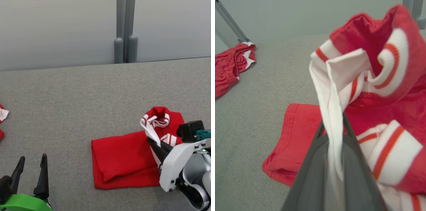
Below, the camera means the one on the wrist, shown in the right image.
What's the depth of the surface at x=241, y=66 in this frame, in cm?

42.4 cm.

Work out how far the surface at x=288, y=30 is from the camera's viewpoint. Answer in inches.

30.5 in.

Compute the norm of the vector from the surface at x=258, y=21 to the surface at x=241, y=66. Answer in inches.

20.2 in.

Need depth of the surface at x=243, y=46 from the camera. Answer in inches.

18.0 in.

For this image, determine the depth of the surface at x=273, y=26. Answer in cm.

78.6 cm.

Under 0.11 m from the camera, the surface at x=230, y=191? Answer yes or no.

No.

